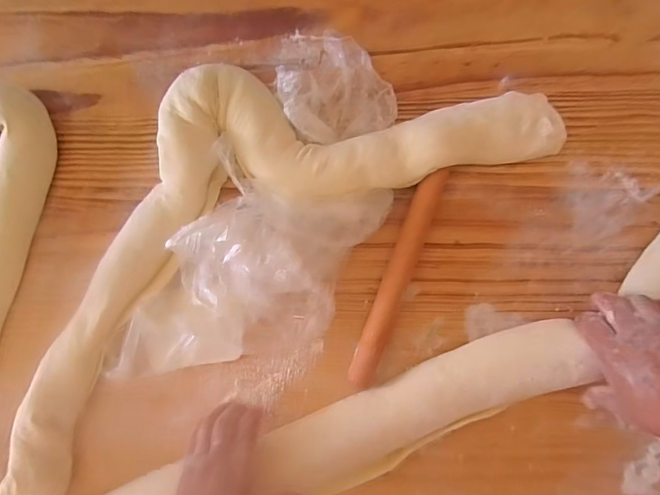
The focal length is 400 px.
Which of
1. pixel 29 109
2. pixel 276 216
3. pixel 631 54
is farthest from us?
pixel 631 54

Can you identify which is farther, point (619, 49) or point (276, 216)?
point (619, 49)

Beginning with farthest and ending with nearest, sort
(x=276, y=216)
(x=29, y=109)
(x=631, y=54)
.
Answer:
(x=631, y=54), (x=29, y=109), (x=276, y=216)

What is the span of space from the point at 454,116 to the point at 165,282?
14.39 inches

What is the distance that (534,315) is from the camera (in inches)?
18.20

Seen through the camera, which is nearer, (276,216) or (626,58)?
(276,216)

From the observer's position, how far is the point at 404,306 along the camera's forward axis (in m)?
0.457

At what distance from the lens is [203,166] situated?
1.463 feet

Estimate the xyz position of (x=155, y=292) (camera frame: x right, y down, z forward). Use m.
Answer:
(-0.198, 0.051, 0.422)

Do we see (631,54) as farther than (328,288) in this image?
Yes

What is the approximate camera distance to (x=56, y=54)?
520mm

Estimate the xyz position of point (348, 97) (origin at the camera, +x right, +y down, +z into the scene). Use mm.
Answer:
(17, -170, 483)

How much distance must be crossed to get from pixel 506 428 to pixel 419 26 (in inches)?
18.40

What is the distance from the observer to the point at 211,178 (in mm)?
455

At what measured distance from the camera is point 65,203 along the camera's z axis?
0.464m

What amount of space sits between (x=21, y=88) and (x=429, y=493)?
659mm

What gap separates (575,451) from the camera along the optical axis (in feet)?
1.436

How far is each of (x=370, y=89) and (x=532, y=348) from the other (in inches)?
13.29

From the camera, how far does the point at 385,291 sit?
1.434ft

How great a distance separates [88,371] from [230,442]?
19.0 centimetres

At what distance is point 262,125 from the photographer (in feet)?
1.463

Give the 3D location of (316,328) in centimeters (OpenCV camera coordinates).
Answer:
(-1.7, 9.1, 43.0)

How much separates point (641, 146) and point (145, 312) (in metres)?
0.583
